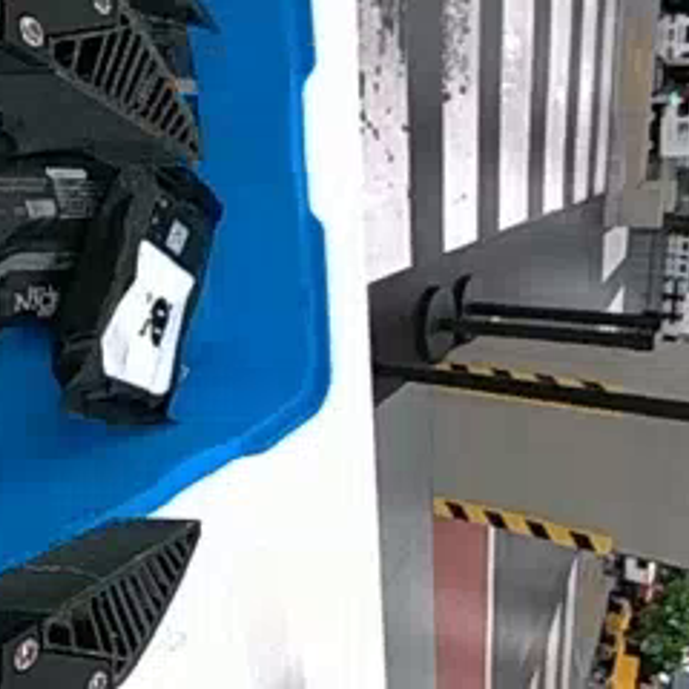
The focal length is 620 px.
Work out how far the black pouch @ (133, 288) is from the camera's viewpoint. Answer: Roughly 29.2 cm from the viewpoint.
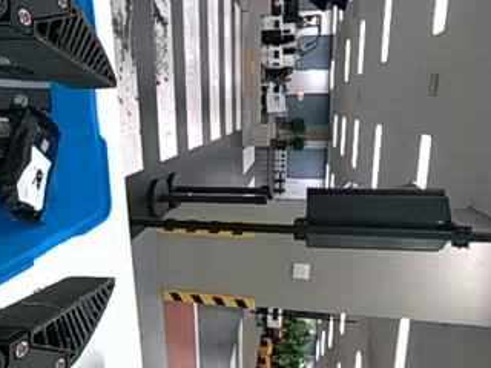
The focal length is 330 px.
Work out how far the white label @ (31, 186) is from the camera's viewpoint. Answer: Roughly 39.1 cm from the viewpoint.
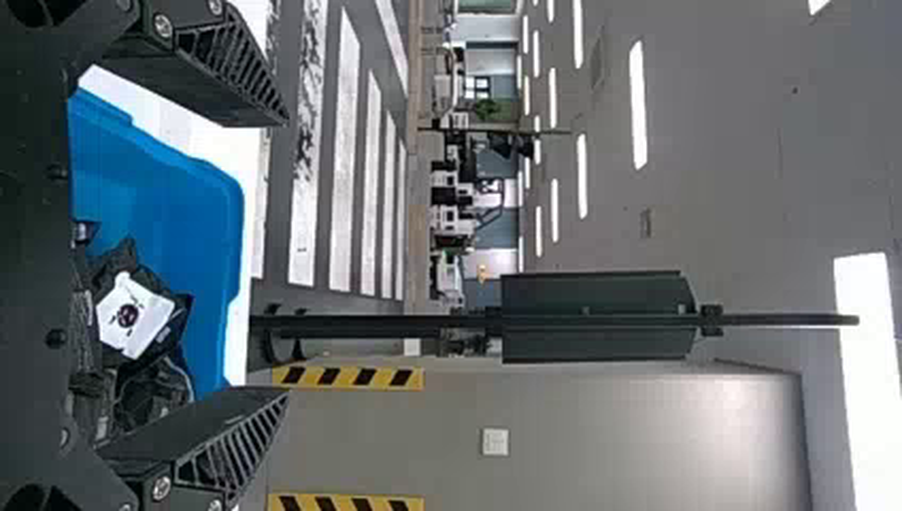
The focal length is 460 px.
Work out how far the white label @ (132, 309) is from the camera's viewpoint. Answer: Roughly 39.1 cm from the viewpoint.
